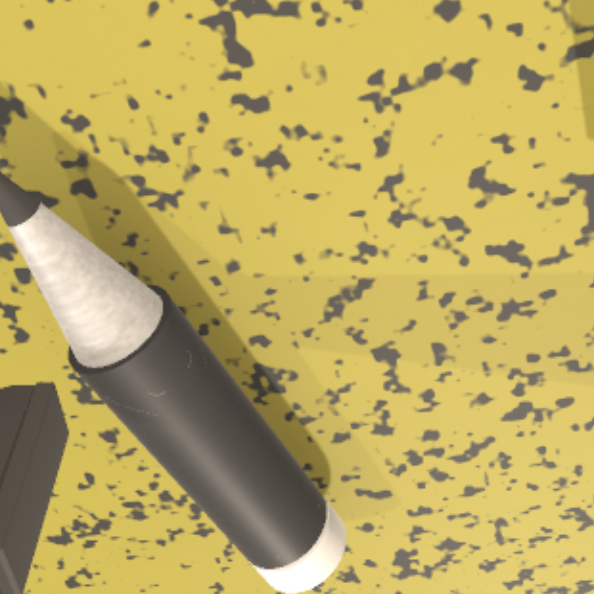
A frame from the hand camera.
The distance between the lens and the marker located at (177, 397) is 5.6 in.
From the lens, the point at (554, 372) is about 6.3 in away.
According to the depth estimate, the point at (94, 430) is 6.8 in from the camera.
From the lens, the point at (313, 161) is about 5.2 in away.
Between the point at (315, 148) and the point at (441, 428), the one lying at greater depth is the point at (441, 428).
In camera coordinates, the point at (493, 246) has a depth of 5.6 in.
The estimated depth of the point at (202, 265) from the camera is 5.7 in.
